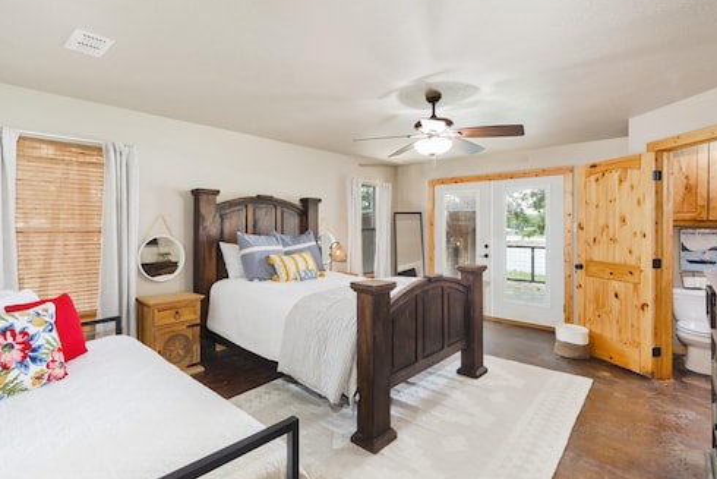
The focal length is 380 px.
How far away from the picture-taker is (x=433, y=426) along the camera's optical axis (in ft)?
8.33

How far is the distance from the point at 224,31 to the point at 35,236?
89.4 inches

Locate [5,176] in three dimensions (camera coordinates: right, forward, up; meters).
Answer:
(-2.65, 2.65, 0.47)

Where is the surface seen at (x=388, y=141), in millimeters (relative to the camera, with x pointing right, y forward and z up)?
(345, 4780, 1197)

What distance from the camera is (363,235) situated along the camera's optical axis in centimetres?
598

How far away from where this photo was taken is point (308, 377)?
2.58 meters

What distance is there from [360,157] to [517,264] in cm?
275

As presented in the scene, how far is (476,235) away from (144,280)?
14.9 ft

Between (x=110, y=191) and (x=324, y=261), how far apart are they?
2681 mm

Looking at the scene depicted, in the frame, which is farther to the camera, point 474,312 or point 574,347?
point 574,347

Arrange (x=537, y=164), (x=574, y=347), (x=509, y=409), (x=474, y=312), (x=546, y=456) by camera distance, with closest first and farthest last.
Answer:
1. (x=546, y=456)
2. (x=509, y=409)
3. (x=474, y=312)
4. (x=574, y=347)
5. (x=537, y=164)

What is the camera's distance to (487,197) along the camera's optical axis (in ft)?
19.0

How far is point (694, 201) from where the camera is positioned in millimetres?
3952

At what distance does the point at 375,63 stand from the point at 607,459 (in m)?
2.79

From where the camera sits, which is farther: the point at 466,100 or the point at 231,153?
the point at 231,153

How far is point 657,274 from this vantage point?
3.56 metres

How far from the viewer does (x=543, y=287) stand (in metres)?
5.35

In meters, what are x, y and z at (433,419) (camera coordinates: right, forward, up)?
(0.51, 2.64, -1.25)

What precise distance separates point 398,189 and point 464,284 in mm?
3607

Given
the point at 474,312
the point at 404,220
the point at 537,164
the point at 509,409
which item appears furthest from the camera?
the point at 404,220

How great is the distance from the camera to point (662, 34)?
2.33 meters

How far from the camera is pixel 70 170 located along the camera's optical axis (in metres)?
3.03

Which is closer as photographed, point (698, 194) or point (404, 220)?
point (698, 194)
